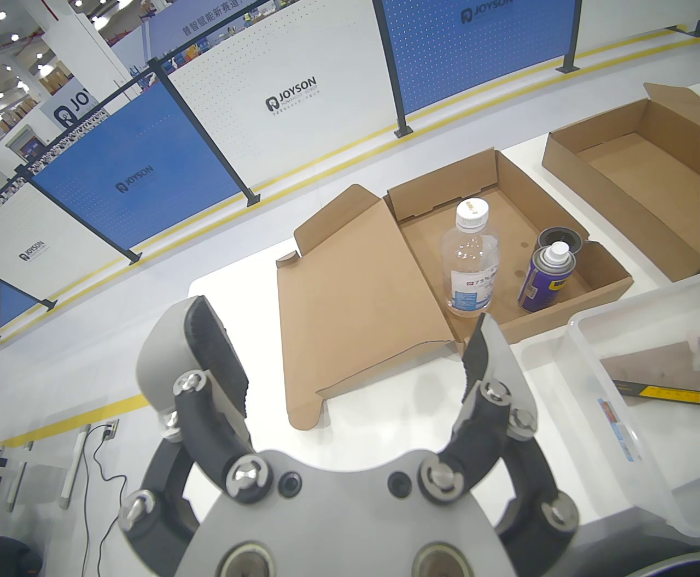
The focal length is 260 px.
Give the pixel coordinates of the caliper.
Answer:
(656, 390)

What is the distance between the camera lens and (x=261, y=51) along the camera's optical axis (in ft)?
5.439

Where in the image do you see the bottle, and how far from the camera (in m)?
(470, 263), 0.289 m

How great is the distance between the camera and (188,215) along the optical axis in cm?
248.8

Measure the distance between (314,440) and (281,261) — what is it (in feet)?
1.173

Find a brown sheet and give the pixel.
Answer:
(645, 361)

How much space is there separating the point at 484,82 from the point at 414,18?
2.602ft

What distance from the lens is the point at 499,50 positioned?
184.2cm

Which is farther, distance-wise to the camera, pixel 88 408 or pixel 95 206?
pixel 95 206

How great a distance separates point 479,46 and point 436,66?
342 mm

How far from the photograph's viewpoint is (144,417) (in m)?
1.489

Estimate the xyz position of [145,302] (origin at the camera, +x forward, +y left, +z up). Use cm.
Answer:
(214.6, 167.9, -1.6)

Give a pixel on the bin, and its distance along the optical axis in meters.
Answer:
[596, 382], 0.226 meters

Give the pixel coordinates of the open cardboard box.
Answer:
[350,284]

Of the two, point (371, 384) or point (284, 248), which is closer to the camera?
point (371, 384)

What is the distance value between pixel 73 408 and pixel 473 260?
268.5 cm

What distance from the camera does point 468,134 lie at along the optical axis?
6.150 feet

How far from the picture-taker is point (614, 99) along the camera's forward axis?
158.3 centimetres

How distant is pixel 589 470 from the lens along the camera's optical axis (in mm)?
258

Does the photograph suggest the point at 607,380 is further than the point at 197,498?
No

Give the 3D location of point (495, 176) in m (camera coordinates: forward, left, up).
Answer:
(0.479, -0.282, 0.233)

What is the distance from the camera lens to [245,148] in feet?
7.019
